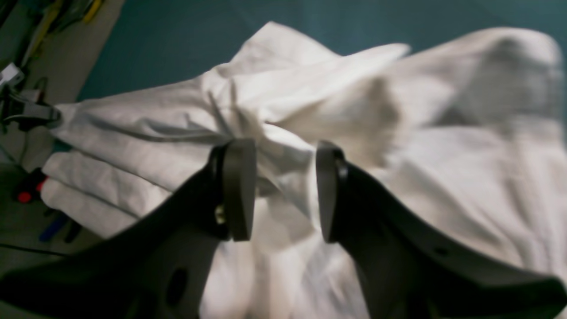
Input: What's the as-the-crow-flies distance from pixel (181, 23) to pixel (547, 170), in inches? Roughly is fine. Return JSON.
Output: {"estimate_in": 18}
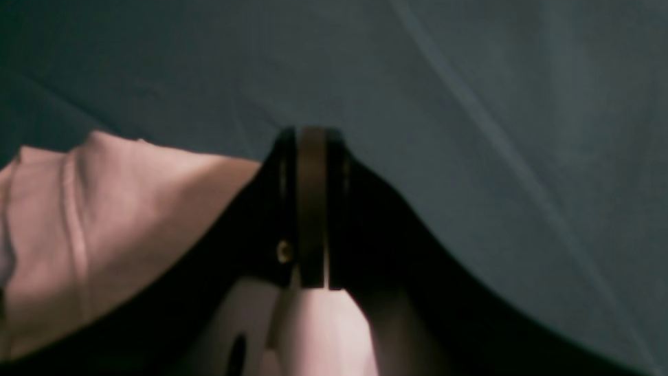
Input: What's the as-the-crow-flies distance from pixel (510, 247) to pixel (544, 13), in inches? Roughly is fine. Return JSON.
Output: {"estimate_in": 6}
